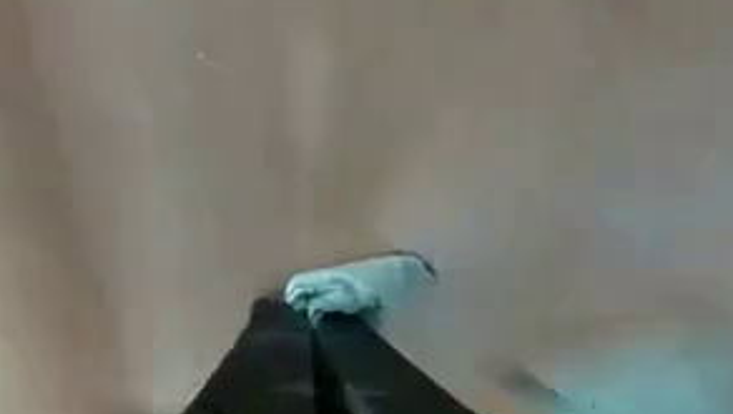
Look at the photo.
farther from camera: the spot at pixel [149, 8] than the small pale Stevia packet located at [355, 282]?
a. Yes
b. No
b. No
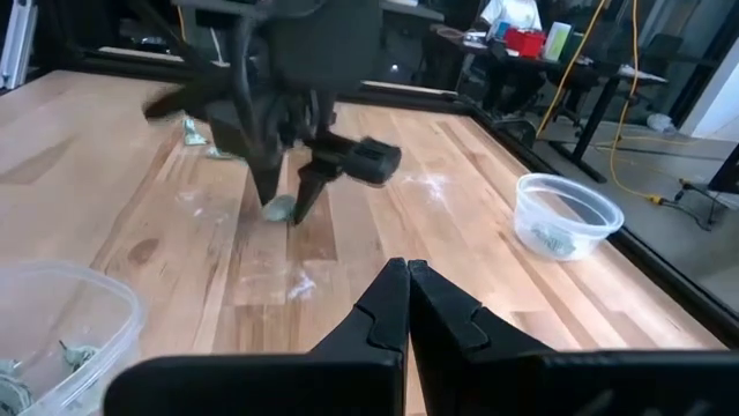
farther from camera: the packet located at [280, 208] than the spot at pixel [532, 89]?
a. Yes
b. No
b. No
